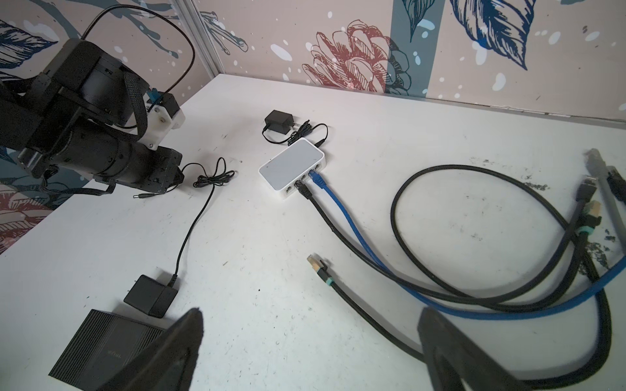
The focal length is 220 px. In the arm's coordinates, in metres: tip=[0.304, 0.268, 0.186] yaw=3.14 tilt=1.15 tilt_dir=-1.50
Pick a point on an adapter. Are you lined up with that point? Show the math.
Adapter: pixel (151, 295)
Where the gripper would land if lowered straight down: (337, 353)
Offset right in the picture ≈ -0.231 m
Offset up in the picture ≈ 0.061 m
Picture right, in the arm's axes = (cos(yaw), sin(yaw)) = (cos(3.14), sin(3.14)) = (-1.000, 0.002)
Picture up, in the arm's axes = (-sin(yaw), cos(yaw)) = (-0.002, -1.000)
Move = offset right * picture right + offset up * picture up = -0.231 * (-1.000, 0.002) + 0.061 * (-0.002, -1.000) = (0.231, -0.061) m
Goal = tip + move = (0.304, 0.268) + (0.231, -0.061) = (0.535, 0.207) m
Length of the move = sqrt(0.231^2 + (-0.061)^2) = 0.239 m
Lined up (within 0.02 m)? 0.239 >= 0.02, so no
